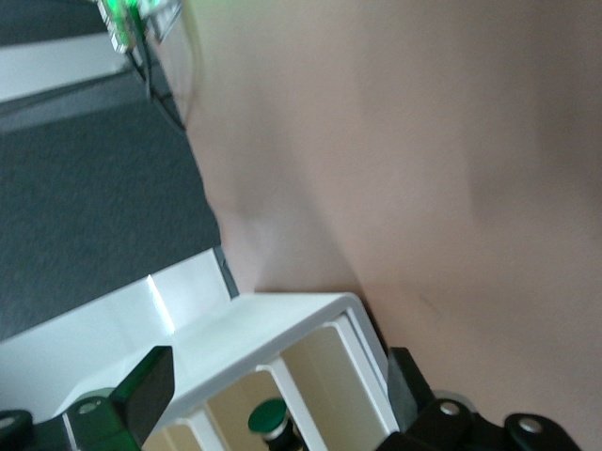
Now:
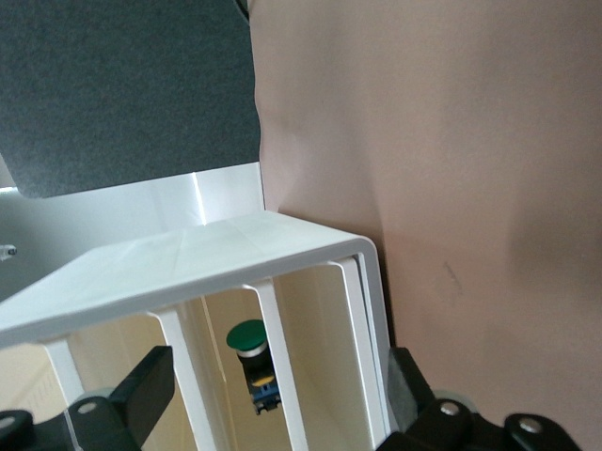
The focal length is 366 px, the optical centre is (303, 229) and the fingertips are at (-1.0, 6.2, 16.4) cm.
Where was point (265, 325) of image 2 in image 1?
[286, 399]
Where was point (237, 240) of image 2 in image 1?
[231, 328]
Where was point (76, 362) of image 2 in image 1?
out of view
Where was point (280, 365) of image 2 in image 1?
[309, 432]
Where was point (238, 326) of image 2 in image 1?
[255, 411]
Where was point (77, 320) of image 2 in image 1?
out of view
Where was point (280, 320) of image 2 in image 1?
[298, 390]
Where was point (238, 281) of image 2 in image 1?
[252, 365]
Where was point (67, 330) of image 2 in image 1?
out of view
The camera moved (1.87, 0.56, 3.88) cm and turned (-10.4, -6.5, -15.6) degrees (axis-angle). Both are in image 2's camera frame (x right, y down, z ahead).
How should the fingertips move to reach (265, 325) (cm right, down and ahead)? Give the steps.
In image 1: (286, 399)
Lens distortion: small
Without the rotation = (286, 399) rotated by (10.4, 6.5, 15.6) degrees = (293, 319)
Parallax in x = 293 - 265 = 28 px
Pixels from centre = 293 - 303 = -10 px
Depth = (focal length × move right - pixels from centre × move ahead) / parallax = (366 × 1.87 - (-10) × 3.88) / 28 = (684.42 - (-38.8)) / 28 = 723.22 / 28 = 25.8 cm
Right of the camera = (x - centre x) × depth / focal length = (265 - 303) × 25.8 / 366 = -2.7 cm
Down from the camera = (y - centre y) × depth / focal length = (325 - 229) × 25.8 / 366 = 6.8 cm
Offset = (right, down, depth) - fingertips = (-2.7, 6.8, 25.8) - (-1.0, 6.2, 16.4) = (-1.7, 0.6, 9.4) cm
Between the fingers? no
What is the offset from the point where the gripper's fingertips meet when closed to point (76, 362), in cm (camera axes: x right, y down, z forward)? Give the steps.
In image 1: out of view, so can't triangulate
Estimated depth ≈ 22.7 cm
Right of the camera ≈ -14.3 cm
Down from the camera ≈ 8.3 cm
Offset = (right, down, depth) - fingertips = (-14.3, 8.3, 22.7) - (-1.0, 6.2, 16.4) = (-13.3, 2.1, 6.3) cm
Between the fingers? no
